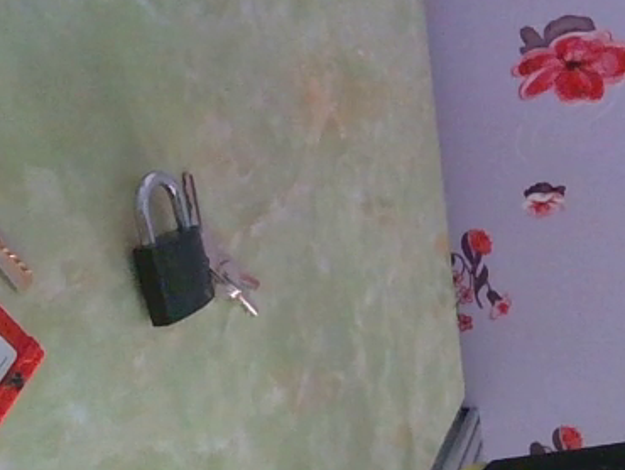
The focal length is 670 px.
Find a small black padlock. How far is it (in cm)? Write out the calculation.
Position in the image: (171, 269)
Edges: (152, 172), (184, 318)
Size in the image = sqrt((184 - 152)**2 + (318 - 172)**2) = 149 px
Real size ~ 5.1 cm
Depth = focal length * real size / size in the image = 670 * 5.1 / 149 = 22.9 cm
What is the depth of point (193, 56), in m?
0.268
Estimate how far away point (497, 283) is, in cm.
73.8
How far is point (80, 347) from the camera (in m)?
0.201
